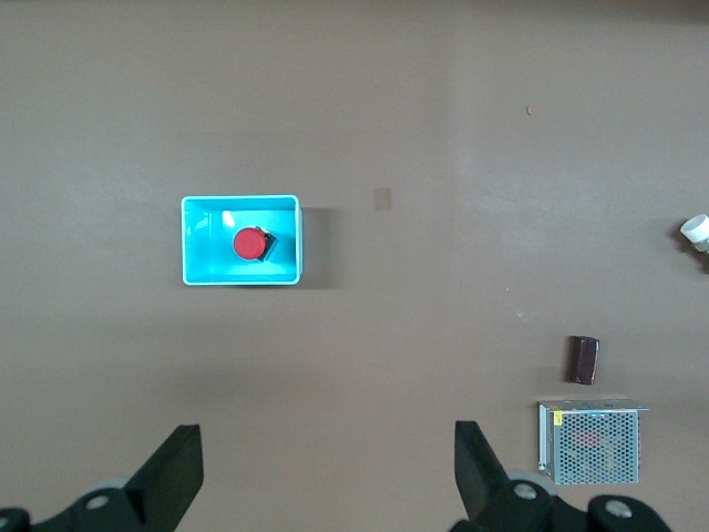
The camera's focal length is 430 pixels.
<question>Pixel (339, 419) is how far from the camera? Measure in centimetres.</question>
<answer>59.4 cm</answer>
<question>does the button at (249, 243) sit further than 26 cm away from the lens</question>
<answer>Yes</answer>
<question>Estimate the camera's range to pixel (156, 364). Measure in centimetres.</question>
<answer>59.5 cm</answer>
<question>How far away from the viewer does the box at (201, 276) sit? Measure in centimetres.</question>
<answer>54.9 cm</answer>
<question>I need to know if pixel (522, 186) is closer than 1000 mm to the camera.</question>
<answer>Yes</answer>
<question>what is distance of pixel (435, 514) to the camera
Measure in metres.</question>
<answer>0.596 m</answer>
